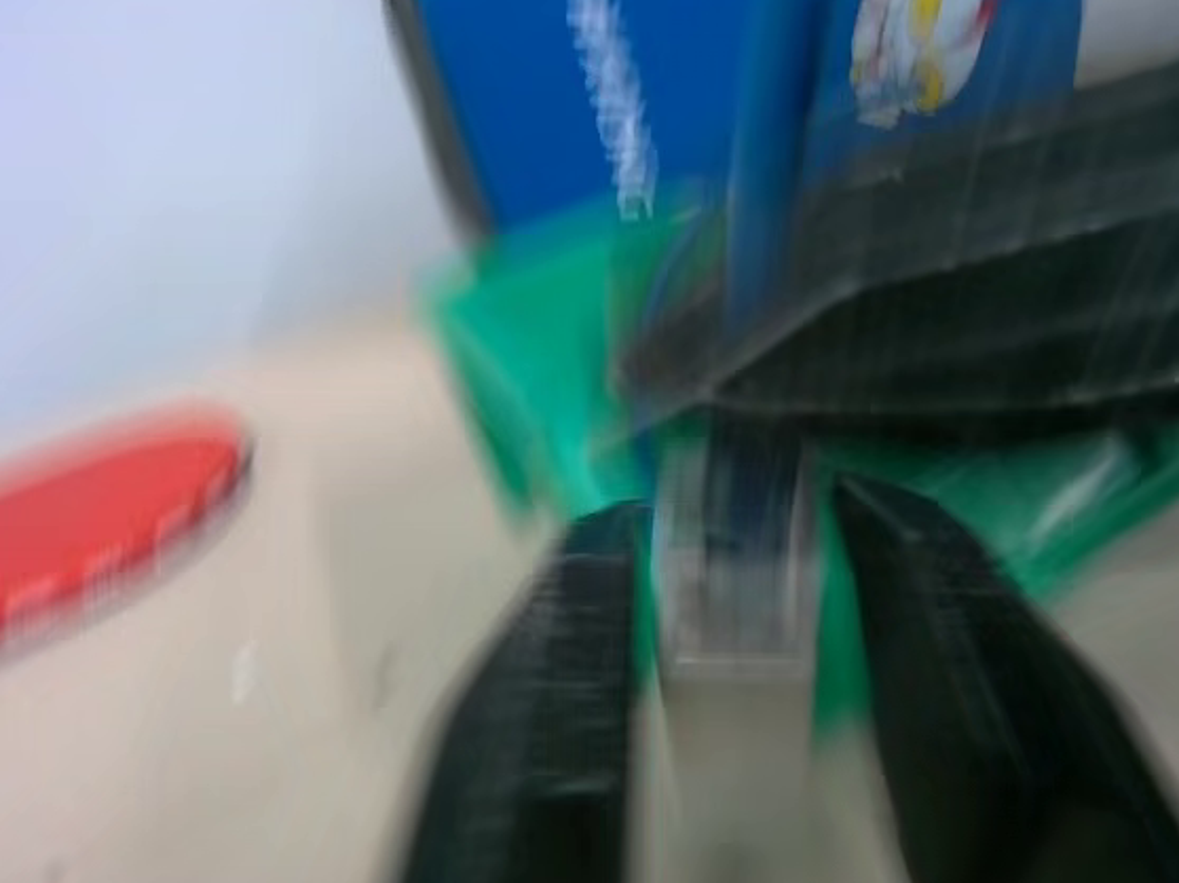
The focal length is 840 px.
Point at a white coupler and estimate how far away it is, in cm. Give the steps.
Position in the image: (725, 565)
Edge pixels: (653, 547), (818, 545)
Apparent span = sqrt((818 - 653)**2 + (547 - 545)**2) = 165 px
Real span ~ 1.7 cm
Distance = focal length * real span / apparent span = 840 * 1.7 / 165 = 8.7 cm
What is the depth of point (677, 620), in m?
0.089
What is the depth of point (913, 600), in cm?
7.0
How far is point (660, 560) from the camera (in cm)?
8.6
